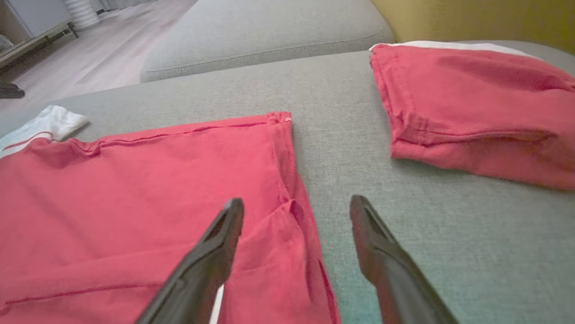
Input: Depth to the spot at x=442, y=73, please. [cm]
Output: 20
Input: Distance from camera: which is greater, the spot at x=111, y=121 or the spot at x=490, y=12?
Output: spot at x=490, y=12
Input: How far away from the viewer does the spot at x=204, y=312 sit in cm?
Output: 7
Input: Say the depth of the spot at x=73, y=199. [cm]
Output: 21
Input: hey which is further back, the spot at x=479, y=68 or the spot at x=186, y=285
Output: spot at x=479, y=68
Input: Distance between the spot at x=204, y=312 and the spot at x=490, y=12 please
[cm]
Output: 56
